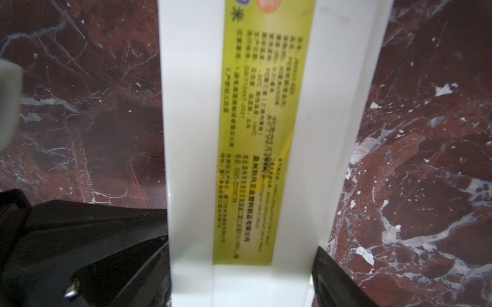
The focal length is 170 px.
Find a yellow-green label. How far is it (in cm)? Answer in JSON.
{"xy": [267, 26], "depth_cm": 6.2}
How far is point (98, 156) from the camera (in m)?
0.188
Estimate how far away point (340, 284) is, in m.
0.067
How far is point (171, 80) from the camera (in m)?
0.065
